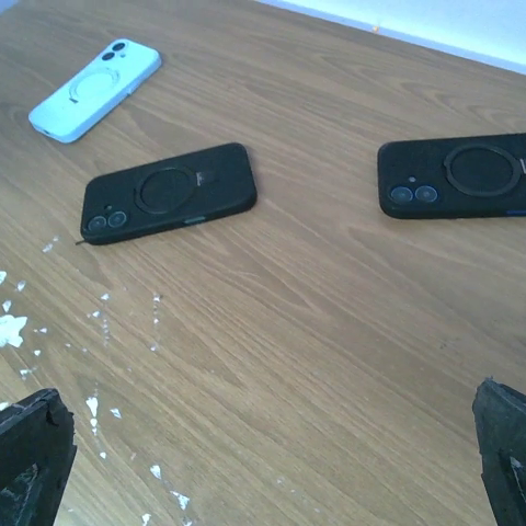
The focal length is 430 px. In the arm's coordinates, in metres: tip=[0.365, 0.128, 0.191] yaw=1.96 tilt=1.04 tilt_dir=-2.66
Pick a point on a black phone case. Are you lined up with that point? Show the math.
Black phone case: pixel (205, 185)
Spot straight below the gripper: (320, 489)
Gap right in the picture ≈ -0.082 m
Gap up in the picture ≈ 0.230 m
Picture right, in the arm's axes = (cos(yaw), sin(yaw)) = (cos(1.96), sin(1.96)) = (-0.379, 0.925)
Picture up, in the arm's axes = (-sin(yaw), cos(yaw)) = (-0.925, -0.379)
Move = gap right × picture right + gap up × picture up = -0.082 × (-0.379, 0.925) + 0.230 × (-0.925, -0.379) = (-0.182, -0.163) m
Goal = tip + move = (0.365, 0.128) + (-0.182, -0.163) = (0.183, -0.035) m
Distance to move = √((-0.182)² + (-0.163)²) = 0.244 m
Lined up (within 0.02 m)? 0.244 ≥ 0.02, so no
